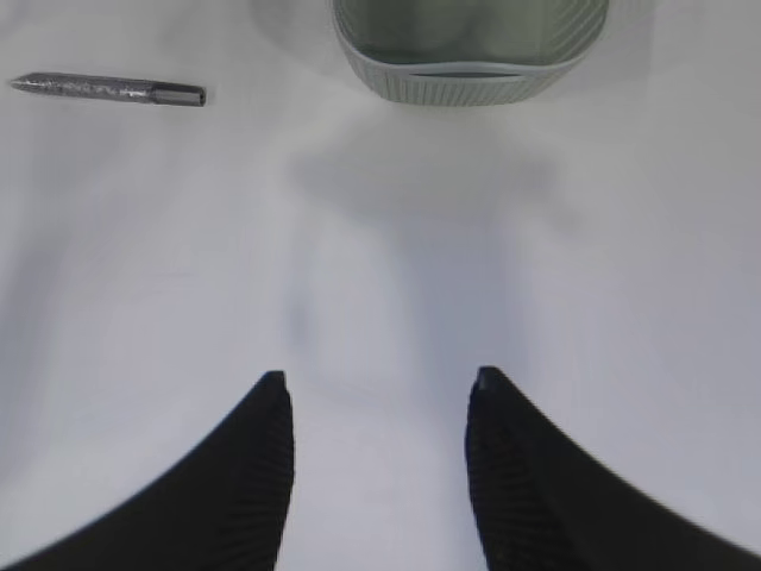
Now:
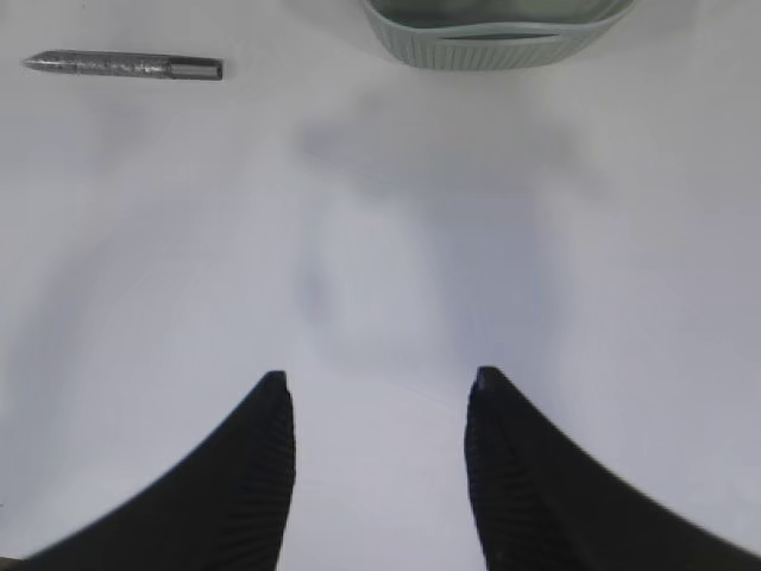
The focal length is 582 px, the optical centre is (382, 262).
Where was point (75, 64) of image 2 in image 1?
[61, 87]
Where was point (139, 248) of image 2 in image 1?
[115, 266]
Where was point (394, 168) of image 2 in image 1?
[367, 195]
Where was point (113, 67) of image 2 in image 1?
[99, 90]
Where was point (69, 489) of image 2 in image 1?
[33, 508]
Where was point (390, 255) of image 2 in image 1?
[362, 278]
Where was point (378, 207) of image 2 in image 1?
[352, 232]
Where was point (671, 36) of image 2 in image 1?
[627, 80]
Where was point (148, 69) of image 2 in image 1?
[132, 94]
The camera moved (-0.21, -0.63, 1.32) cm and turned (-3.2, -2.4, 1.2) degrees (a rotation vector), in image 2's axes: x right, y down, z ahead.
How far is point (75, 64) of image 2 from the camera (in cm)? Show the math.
Match in image 1: (61, 87)
Lens distortion: small
With the camera's turn undone = (61, 87) rotated by (3.2, 2.4, -1.2) degrees = (83, 62)
Shift in x = 83 − 75 = 8 px, too small to triangulate
Estimated depth ≈ 38.4 cm
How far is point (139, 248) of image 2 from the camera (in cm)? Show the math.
Match in image 1: (115, 266)
Lens distortion: small
With the camera's turn undone = (115, 266) rotated by (3.2, 2.4, -1.2) degrees = (144, 239)
Shift in y = 239 − 248 = -9 px, too small to triangulate
Estimated depth ≈ 38.5 cm
